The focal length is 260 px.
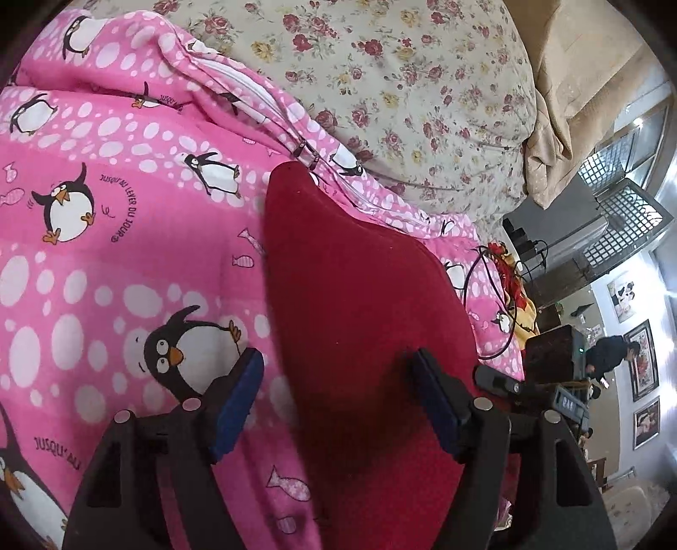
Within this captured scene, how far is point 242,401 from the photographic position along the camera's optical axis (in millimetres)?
85

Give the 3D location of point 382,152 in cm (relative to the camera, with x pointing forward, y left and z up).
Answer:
(28.8, -5.3, 16.1)

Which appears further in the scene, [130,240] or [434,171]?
[434,171]

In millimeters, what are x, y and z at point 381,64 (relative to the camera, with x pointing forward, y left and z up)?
(242, -55, 281)

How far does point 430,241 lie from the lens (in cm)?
40.2

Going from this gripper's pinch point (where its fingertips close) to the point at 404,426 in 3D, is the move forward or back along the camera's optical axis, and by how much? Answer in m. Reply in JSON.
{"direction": "back", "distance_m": 0.024}

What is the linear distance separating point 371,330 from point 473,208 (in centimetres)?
49.2

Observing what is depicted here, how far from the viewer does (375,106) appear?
26.6 centimetres

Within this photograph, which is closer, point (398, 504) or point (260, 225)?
point (398, 504)

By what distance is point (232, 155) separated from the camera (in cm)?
19.0

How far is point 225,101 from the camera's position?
16.4 cm

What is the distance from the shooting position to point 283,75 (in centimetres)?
18.7

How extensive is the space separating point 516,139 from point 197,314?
68.8 centimetres

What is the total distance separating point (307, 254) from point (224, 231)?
0.056m

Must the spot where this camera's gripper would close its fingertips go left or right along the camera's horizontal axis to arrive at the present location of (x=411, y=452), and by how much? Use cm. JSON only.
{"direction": "right", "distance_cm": 3.4}

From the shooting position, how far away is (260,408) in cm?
10.3

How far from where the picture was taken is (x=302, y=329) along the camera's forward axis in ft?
0.427

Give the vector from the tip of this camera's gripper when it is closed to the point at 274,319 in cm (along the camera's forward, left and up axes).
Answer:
(0.8, 3.5, 1.6)

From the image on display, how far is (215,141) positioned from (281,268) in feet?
0.447

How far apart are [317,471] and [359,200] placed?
0.282 metres

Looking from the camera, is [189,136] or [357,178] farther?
[357,178]

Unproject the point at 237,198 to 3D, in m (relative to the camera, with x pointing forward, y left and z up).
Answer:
(0.174, 0.074, 0.063)

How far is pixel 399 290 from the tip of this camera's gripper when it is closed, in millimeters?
48

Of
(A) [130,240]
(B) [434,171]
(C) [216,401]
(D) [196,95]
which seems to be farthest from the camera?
(B) [434,171]

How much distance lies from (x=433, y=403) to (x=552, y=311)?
368.1cm

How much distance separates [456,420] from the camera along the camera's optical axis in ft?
0.233

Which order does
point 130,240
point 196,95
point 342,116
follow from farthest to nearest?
point 342,116
point 196,95
point 130,240
